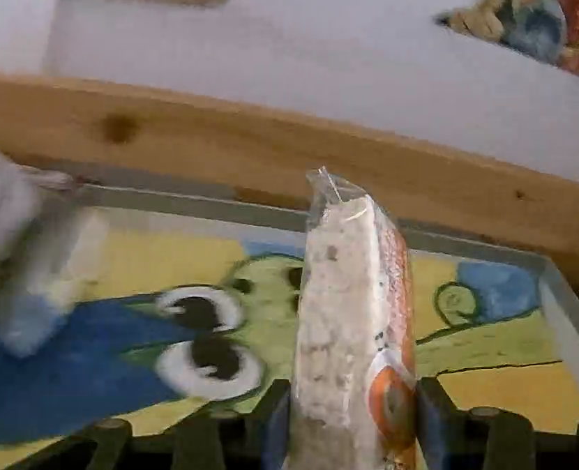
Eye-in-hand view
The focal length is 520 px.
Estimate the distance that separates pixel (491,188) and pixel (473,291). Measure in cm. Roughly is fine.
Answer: 7
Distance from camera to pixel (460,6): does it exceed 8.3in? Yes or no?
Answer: yes
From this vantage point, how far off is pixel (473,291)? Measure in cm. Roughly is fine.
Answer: 35
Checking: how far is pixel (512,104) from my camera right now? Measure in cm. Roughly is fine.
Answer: 39
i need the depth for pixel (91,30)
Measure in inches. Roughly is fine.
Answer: 14
